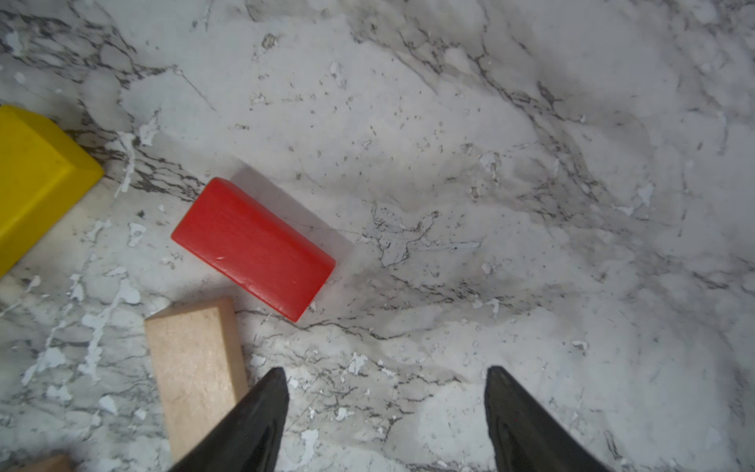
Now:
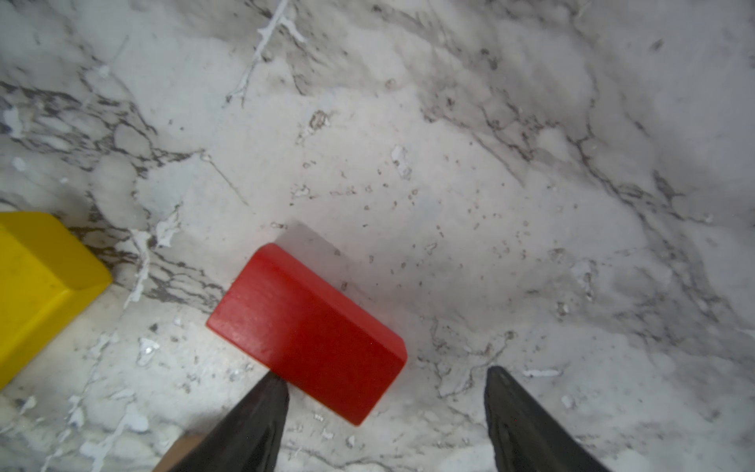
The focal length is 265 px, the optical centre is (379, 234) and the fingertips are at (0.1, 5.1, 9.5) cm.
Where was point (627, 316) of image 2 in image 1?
[527, 197]
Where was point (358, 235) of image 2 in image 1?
[307, 134]
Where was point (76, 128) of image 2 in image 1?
[68, 48]
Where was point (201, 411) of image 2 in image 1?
[185, 284]
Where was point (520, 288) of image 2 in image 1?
[440, 176]
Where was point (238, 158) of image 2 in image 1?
[205, 72]
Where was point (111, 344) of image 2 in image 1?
[105, 229]
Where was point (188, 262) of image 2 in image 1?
[167, 158]
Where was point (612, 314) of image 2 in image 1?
[515, 196]
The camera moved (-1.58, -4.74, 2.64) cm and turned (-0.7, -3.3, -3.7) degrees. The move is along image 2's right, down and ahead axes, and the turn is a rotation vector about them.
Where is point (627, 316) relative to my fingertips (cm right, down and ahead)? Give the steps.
In image 1: (527, 197)
Lens distortion: small
Corrected for the turn = (527, 197) rotated by (0.7, 3.3, 3.7) degrees = (550, 203)
Shift in y = 203 - 316 = -113 px
Pixels from centre = 203 - 234 = -31 px
Depth = (focal length × move down - pixels from centre × move ahead) / shift = (265 × (-4.74) - (-31) × 2.64) / (-113) = (-1256.1 - (-81.84)) / (-113) = -1174.26 / (-113) = 10.4 cm
Right of the camera ≈ 9.7 cm
Down from the camera ≈ 3.0 cm
From the fingertips = (right, down, depth) - fingertips = (9.7, 3.0, 10.4) - (0.1, 5.1, 9.5) = (9.6, -2.1, 0.9) cm
If I closed now, would that point be between the fingertips? no
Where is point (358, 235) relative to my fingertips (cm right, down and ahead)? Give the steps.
In image 1: (307, 134)
Lens distortion: small
Corrected for the turn = (307, 134) rotated by (0.7, 3.3, 3.7) degrees = (329, 128)
Shift in y = 128 - 235 = -107 px
Pixels from centre = 128 - 234 = -106 px
Depth = (focal length × move down - pixels from centre × move ahead) / shift = (265 × (-4.74) - (-106) × 2.64) / (-107) = (-1256.1 - (-279.84)) / (-107) = -976.26 / (-107) = 9.1 cm
Right of the camera = (x - centre x) × depth / focal length = (358 - 379) × 9.1 / 265 = -0.7 cm
Down from the camera = (y - centre y) × depth / focal length = (235 - 234) × 9.1 / 265 = 0.0 cm
From the fingertips = (right, down, depth) - fingertips = (-0.7, 0.0, 9.1) - (0.1, 5.1, 9.5) = (-0.8, -5.1, -0.4) cm
If I closed now, would that point be between the fingertips? no
